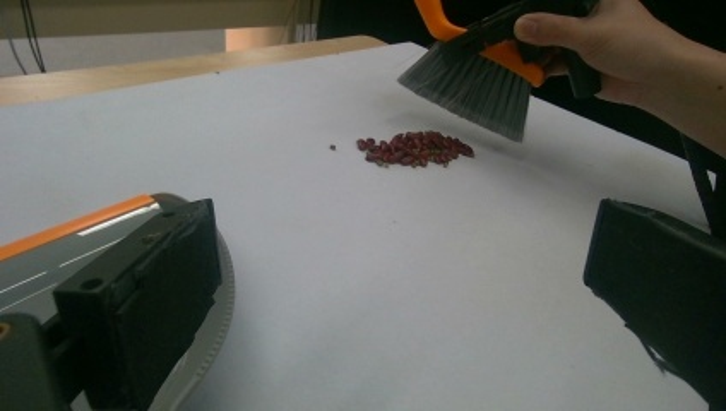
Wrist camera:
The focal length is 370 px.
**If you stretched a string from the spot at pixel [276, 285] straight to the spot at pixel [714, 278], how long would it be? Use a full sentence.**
The 3D distance between the spot at pixel [276, 285] and the spot at pixel [714, 278] comes to 192 millimeters.

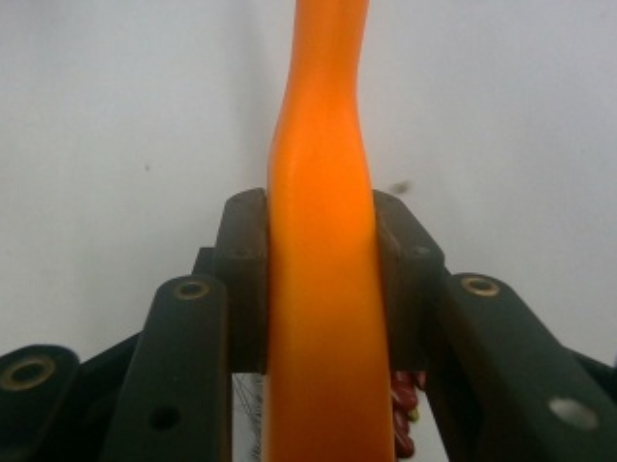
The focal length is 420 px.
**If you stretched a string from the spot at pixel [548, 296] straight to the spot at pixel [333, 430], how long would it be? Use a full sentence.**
The 3D distance between the spot at pixel [548, 296] and the spot at pixel [333, 430] comes to 114 millimeters.

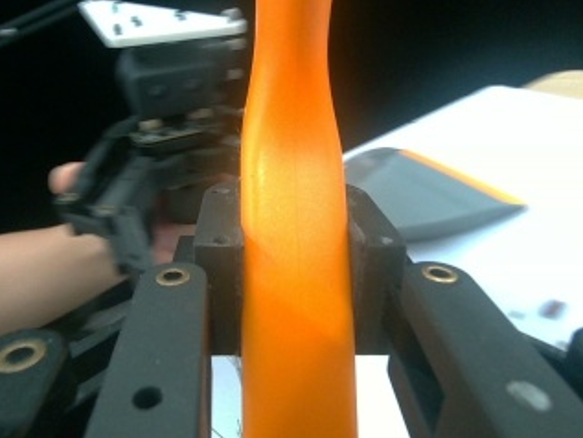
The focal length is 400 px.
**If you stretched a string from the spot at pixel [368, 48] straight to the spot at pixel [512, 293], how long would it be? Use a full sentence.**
The 3D distance between the spot at pixel [368, 48] and the spot at pixel [512, 293] comes to 1010 millimeters.

